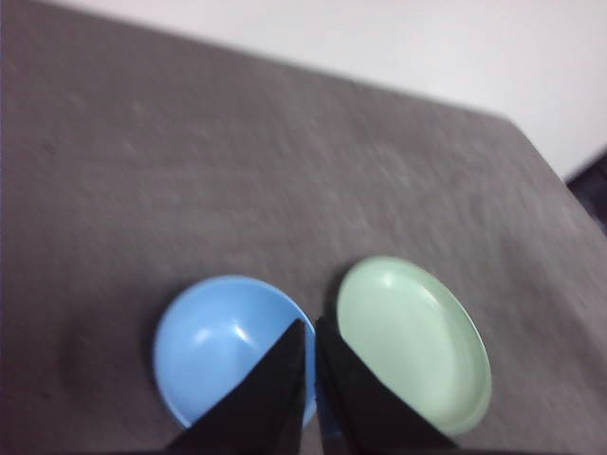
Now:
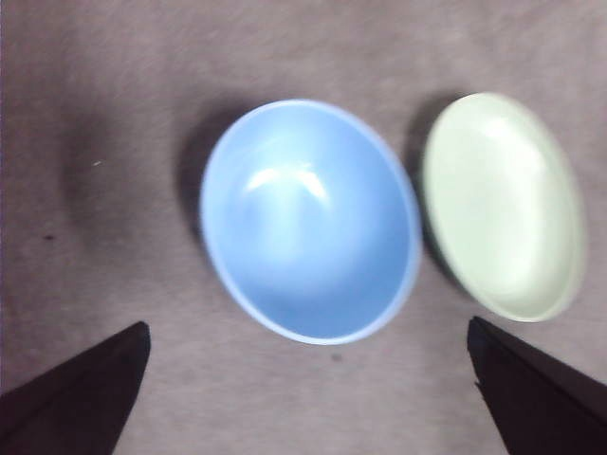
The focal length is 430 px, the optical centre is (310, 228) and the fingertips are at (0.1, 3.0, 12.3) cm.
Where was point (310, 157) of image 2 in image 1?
[242, 317]
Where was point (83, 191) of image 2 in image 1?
[73, 362]
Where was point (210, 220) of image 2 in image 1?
[161, 372]
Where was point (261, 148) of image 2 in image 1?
[203, 315]
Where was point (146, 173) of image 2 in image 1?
[119, 345]
